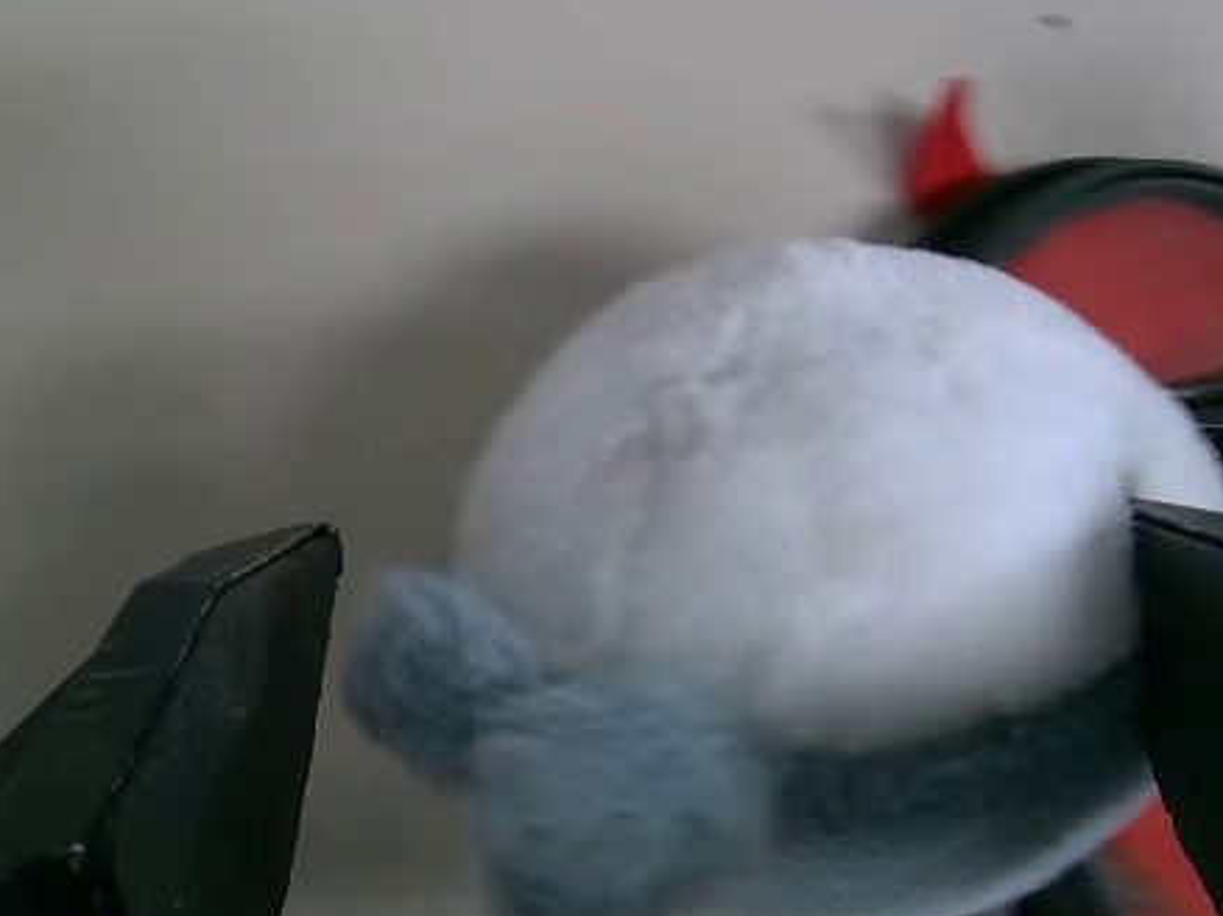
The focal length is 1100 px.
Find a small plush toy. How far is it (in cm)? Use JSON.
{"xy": [766, 652], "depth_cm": 8.2}
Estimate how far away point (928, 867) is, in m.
0.086
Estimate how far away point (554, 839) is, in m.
0.077
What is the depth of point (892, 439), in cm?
8.9
